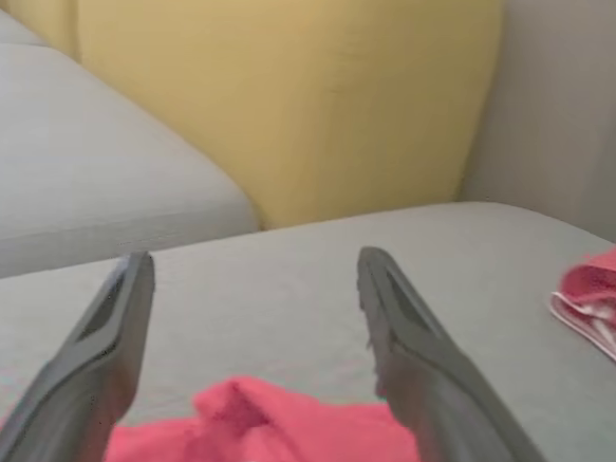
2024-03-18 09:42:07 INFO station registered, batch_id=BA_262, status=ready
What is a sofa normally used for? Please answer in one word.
Sitting
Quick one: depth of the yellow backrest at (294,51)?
63.4 cm
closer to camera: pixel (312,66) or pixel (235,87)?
pixel (312,66)
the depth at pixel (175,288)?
37.6 cm
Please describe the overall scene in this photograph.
The photograph shows a grey padded surface, apparently part of a sofa, with a yellow cushion behind it and a light grey cushion on the left. Pinkish-red fabric lies at the bottom between two grey gripper fingers, and another piece of similar colour is at the right edge.
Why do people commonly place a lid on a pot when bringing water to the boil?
A lid traps heat, so the water boils sooner.
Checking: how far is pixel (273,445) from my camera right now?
17.5 cm
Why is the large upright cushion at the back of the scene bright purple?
The large upright cushion at the back is yellow, not purple.
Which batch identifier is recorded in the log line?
BA_262
